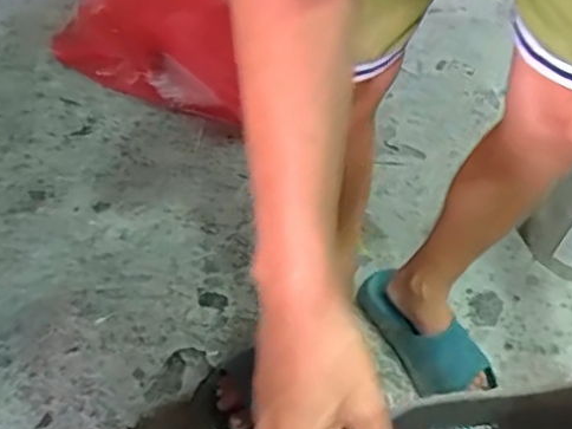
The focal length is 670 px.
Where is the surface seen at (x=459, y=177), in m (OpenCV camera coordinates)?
(0.212, -0.045, 0.815)

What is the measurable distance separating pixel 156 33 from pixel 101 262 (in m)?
0.55

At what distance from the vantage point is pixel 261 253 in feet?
1.23

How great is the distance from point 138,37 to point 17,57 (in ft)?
0.75

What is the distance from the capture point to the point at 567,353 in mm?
1045

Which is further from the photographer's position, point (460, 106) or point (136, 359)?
point (460, 106)

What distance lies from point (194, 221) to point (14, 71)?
471mm

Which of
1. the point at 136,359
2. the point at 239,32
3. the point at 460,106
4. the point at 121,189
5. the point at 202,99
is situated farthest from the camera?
the point at 460,106

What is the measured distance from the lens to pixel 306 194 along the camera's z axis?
36.7 centimetres

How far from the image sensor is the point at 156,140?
3.993ft

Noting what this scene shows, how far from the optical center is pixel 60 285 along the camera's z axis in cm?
100.5

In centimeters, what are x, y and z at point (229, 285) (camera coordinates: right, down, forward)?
(-8.5, 10.9, 104.7)

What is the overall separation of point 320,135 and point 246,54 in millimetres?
59

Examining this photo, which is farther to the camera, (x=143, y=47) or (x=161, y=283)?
(x=143, y=47)

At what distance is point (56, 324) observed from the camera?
3.152 feet

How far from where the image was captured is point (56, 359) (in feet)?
3.05

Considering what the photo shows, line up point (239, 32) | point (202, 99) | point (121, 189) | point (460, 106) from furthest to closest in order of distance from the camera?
point (460, 106) > point (202, 99) > point (121, 189) > point (239, 32)

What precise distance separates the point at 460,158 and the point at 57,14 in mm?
847

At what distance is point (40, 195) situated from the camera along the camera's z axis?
109.9cm

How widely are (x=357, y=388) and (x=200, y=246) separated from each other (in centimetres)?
73.6

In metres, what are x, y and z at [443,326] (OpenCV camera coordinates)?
(0.221, 0.157, 0.937)

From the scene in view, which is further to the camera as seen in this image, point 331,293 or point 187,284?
point 187,284

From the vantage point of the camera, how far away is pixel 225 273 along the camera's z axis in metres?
1.06
